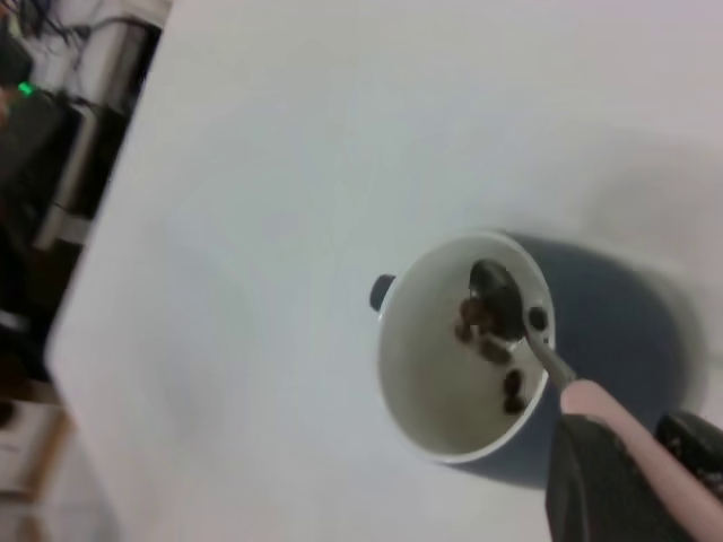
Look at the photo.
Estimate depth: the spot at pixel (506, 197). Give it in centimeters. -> ~34.3 cm
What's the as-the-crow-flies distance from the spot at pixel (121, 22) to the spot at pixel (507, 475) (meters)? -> ~1.132 m
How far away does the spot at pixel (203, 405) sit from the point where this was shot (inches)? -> ~20.4 in
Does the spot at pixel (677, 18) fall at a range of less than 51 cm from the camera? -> yes
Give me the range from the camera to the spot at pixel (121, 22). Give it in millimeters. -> ~1151 mm
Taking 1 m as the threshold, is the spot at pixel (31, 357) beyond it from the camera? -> yes
